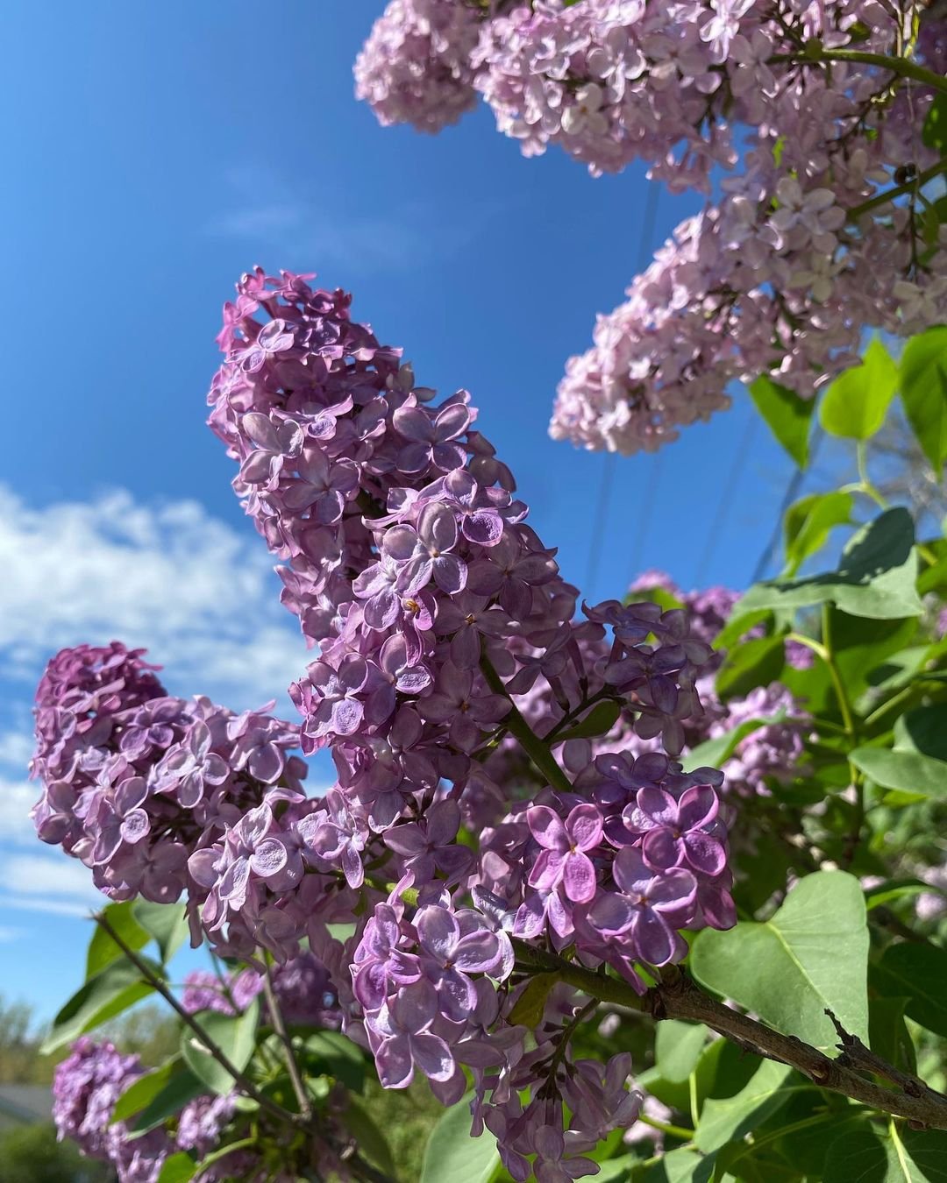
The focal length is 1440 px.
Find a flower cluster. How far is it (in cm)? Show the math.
Position in the image: (145, 769)
Endpoints: (36, 729), (298, 795)
Span in pixels = sqrt((298 - 36)^2 + (795 - 729)^2) = 270 px
Real span: about 5.2 cm
Depth = focal length * real span / span in pixels = 1440 * 5.2 / 270 = 27.7 cm
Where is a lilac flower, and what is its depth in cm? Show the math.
Position in the image: (644, 908)
Endpoints: (612, 866), (679, 952)
Span in pixels = sqrt((679 - 612)^2 + (952 - 866)^2) = 109 px
Real span: about 1.6 cm
Depth = focal length * real span / span in pixels = 1440 * 1.6 / 109 = 21.1 cm
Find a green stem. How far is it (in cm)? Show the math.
Position in the image: (527, 733)
Endpoints: (480, 658), (564, 791)
Span in pixels = sqrt((564 - 480)^2 + (791 - 658)^2) = 157 px
Real span: about 2.8 cm
Depth = focal length * real span / span in pixels = 1440 * 2.8 / 157 = 25.7 cm
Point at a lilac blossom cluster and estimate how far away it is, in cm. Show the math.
Position in the image: (438, 711)
Endpoints: (303, 278), (566, 1151)
Span in pixels = sqrt((566 - 303)^2 + (1151 - 278)^2) = 912 px
Real span: about 15.7 cm
Depth = focal length * real span / span in pixels = 1440 * 15.7 / 912 = 24.8 cm
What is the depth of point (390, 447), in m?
0.272
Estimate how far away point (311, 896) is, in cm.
25.3
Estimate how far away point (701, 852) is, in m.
0.222
